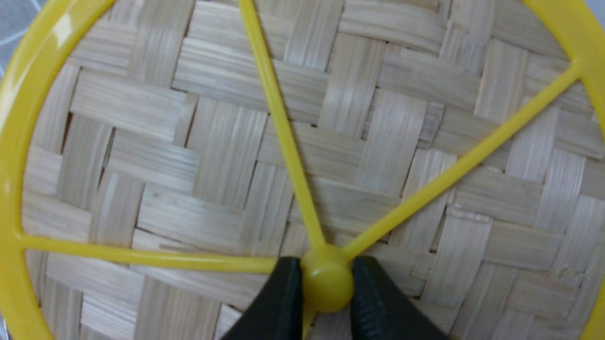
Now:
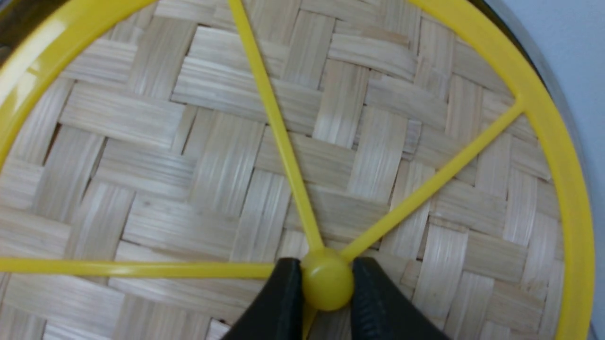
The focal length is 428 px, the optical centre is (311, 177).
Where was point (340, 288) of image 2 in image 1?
moved
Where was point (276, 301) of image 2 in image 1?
on the gripper
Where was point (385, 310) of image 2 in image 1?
on the gripper
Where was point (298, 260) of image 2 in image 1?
on the gripper
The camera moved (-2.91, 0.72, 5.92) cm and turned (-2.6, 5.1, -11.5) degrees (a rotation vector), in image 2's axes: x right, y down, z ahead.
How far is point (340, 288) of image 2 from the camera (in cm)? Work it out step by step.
Match in image 1: it moved, so can't triangulate
Estimated depth ≈ 10.6 cm
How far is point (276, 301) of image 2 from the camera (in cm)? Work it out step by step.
Match in image 1: it moves with the camera, so can't triangulate
Estimated depth ≈ 9.0 cm
